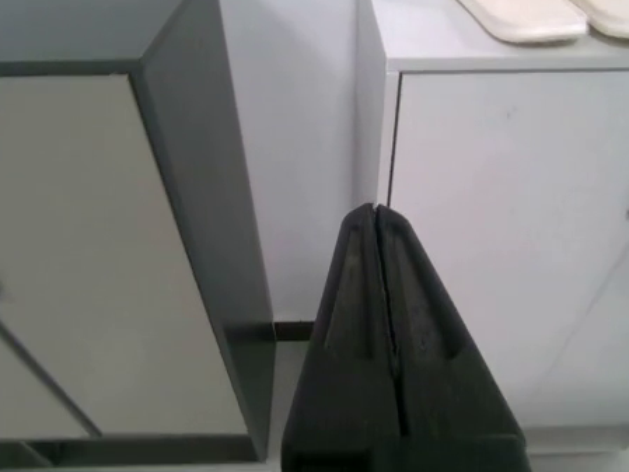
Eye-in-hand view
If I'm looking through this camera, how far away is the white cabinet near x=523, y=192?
11.8 inches
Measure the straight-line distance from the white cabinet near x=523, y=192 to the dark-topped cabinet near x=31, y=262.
14.8 inches
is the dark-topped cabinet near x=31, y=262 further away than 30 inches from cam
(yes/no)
No
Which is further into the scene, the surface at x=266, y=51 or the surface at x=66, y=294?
The surface at x=266, y=51
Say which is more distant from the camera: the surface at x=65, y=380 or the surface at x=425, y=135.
The surface at x=65, y=380
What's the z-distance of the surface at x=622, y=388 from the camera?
19.6 inches
